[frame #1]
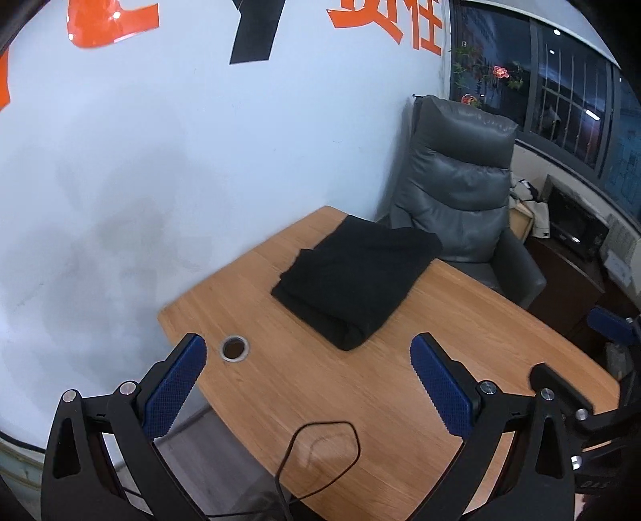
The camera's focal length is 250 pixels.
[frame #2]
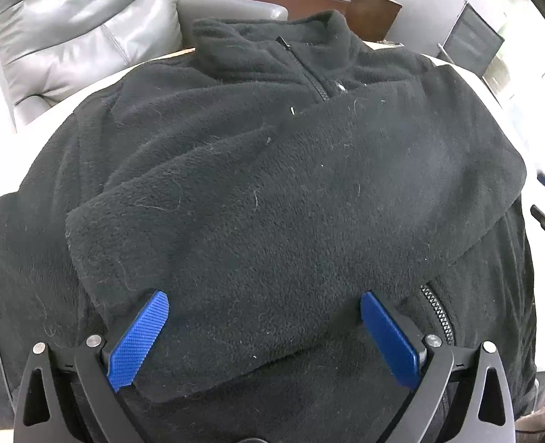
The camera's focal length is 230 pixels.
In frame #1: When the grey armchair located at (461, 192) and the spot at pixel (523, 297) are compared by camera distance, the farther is the grey armchair located at (461, 192).
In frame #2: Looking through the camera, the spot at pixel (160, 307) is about 8.9cm away.
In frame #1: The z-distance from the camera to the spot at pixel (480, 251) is 100.6cm.
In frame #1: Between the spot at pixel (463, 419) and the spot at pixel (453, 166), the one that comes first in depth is the spot at pixel (463, 419).
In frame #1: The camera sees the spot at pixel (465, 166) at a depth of 91.1cm.
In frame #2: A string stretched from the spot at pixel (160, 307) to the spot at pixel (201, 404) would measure 5.7cm.
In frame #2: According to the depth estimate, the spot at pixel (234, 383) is 9.3cm from the camera.
